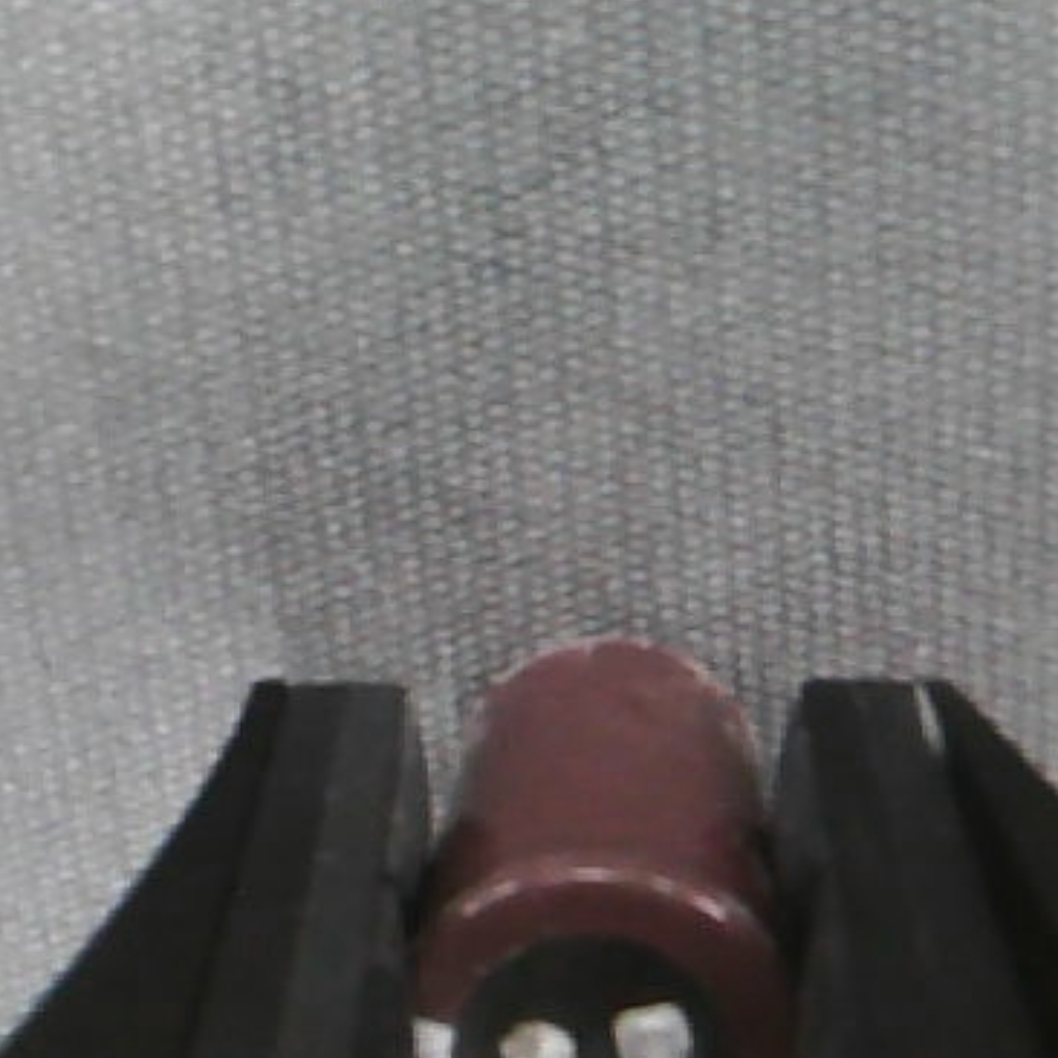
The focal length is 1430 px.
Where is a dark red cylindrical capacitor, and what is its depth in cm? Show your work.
Position in the image: (596, 894)
Endpoints: (432, 890), (770, 890)
Apparent span = 770 - 432 = 338 px
True span: about 2.2 cm
Distance from the camera = focal length * true span / apparent span = 1430 * 2.2 / 338 = 9.3 cm
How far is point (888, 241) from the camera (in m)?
0.12
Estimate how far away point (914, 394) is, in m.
0.13
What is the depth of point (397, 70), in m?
0.12
